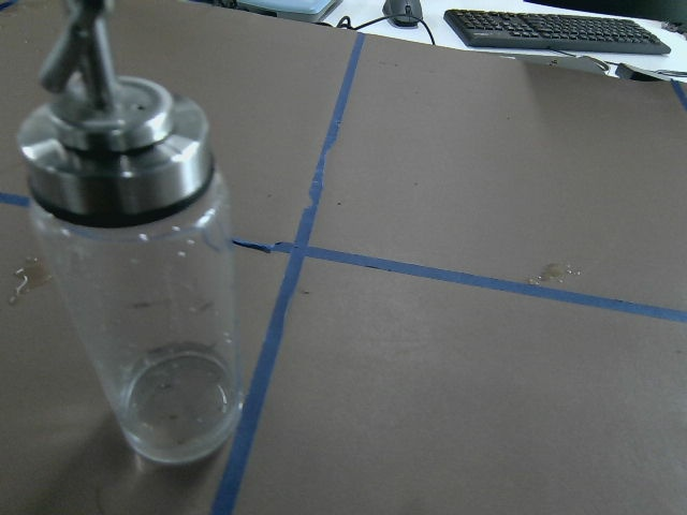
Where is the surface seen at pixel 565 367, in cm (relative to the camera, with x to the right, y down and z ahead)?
(13.6, 6.9, 30.6)

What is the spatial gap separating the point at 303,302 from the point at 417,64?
387mm

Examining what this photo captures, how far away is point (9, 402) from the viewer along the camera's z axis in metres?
0.25

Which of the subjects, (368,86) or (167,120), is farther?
(368,86)

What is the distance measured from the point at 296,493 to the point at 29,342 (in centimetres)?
16.8

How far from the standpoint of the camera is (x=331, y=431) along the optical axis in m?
0.26

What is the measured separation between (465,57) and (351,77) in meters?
0.17

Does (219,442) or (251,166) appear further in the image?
(251,166)

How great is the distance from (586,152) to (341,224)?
282 mm

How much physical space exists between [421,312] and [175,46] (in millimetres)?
417

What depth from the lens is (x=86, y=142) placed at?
12.9 centimetres

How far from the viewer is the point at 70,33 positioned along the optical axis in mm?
123

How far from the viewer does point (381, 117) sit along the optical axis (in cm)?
49.1

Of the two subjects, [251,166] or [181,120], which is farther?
[251,166]

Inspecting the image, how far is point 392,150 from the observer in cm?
45.2

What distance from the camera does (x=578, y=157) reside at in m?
0.48

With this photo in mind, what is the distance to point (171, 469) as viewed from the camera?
0.23 metres

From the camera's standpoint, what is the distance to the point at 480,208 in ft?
1.34

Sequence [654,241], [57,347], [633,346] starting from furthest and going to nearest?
[654,241]
[633,346]
[57,347]

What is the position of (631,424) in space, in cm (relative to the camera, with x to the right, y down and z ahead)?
(16.4, 9.7, 28.4)

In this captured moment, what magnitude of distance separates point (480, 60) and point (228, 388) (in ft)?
1.79

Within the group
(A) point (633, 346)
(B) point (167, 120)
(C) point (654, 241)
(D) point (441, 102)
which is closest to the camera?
(B) point (167, 120)

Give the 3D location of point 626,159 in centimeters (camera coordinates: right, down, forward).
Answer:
(28.1, -9.6, 49.4)
